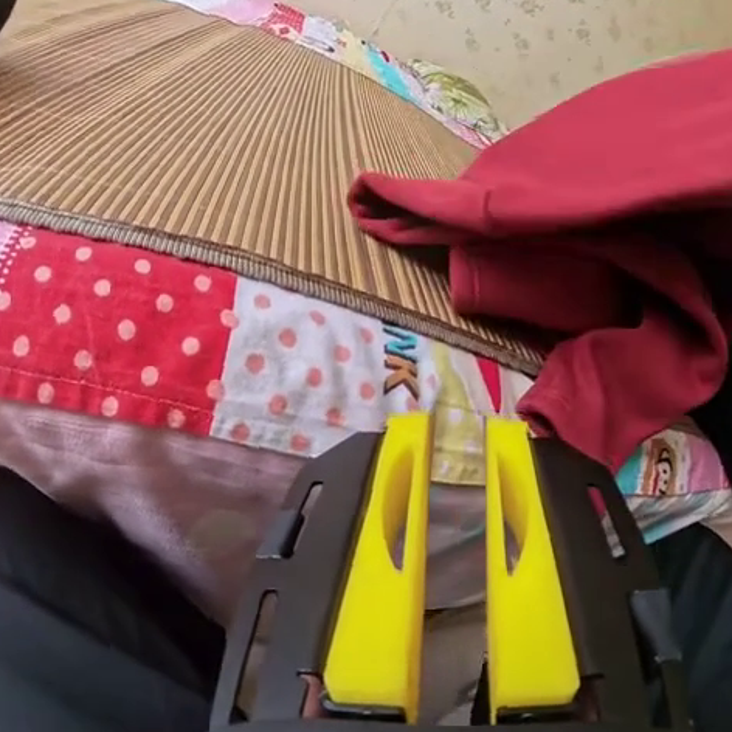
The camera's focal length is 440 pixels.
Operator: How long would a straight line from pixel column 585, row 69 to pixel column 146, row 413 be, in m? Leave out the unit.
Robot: 2.307
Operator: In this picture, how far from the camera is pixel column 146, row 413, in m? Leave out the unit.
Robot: 0.211
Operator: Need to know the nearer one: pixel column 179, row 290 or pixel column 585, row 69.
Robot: pixel column 179, row 290
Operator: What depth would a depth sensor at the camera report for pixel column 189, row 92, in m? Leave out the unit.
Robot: 0.438
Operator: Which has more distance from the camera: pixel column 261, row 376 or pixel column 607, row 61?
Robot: pixel column 607, row 61
